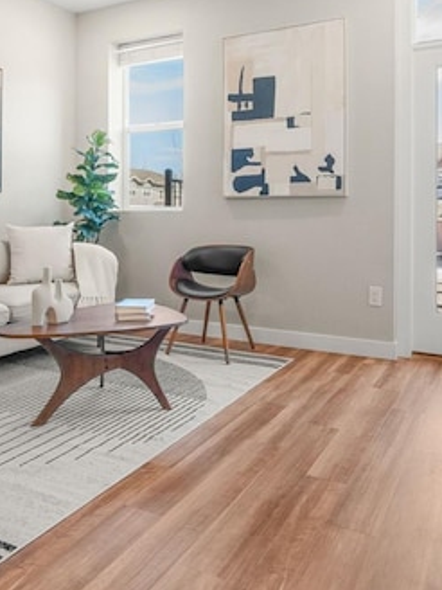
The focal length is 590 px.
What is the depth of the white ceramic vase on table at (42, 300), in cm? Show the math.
Edge pixels: (43, 268), (41, 327)
Physical size ≈ 28.5 cm
Size in pixels = √((43 − 41)² + (327 − 268)²) = 59 px
Depth = focal length × physical size / size in pixels = 590 × 28.5 / 59 = 285.0 cm
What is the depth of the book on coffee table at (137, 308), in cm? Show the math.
Edge pixels: (115, 310), (154, 309)
Physical size ≈ 20.4 cm
Size in pixels = √((154 − 115)² + (310 − 309)²) = 39 px
Depth = focal length × physical size / size in pixels = 590 × 20.4 / 39 = 308.6 cm
